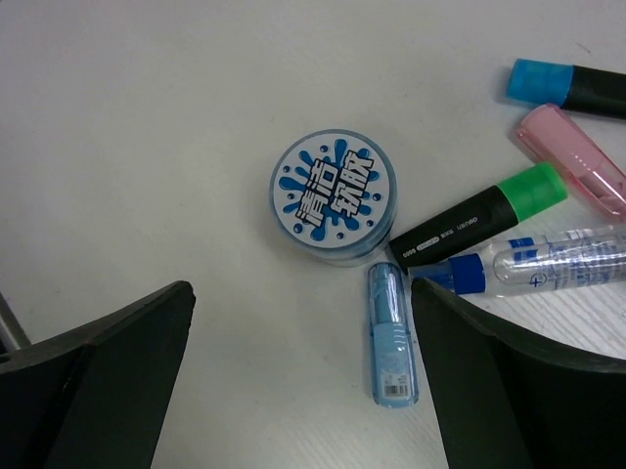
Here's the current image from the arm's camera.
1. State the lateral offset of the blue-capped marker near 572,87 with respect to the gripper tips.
15.9 centimetres right
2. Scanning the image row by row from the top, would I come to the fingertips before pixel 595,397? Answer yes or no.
Yes
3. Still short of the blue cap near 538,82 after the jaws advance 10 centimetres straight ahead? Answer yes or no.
Yes
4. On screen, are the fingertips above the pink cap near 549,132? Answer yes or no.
No
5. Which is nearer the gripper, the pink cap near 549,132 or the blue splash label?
The blue splash label
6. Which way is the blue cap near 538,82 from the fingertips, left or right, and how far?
14.2 centimetres right
